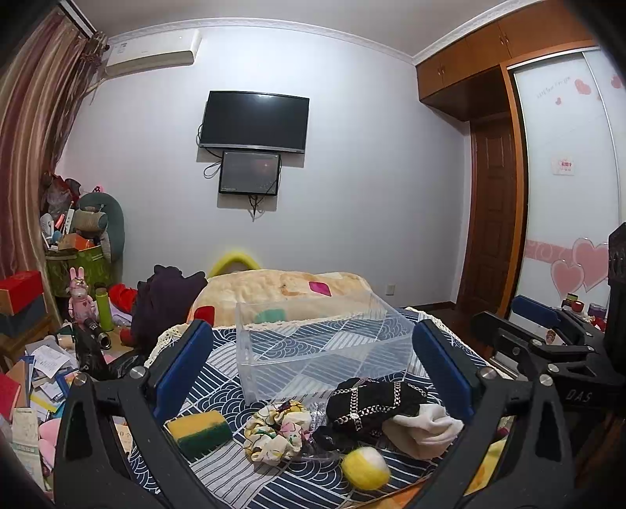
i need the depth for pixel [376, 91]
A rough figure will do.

Maybe 167 cm.

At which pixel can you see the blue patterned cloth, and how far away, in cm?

[220, 376], 31 cm

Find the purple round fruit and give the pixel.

I don't see a purple round fruit.

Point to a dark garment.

[164, 301]

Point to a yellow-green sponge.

[199, 433]

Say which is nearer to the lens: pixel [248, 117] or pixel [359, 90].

Pixel [248, 117] is nearer the lens.

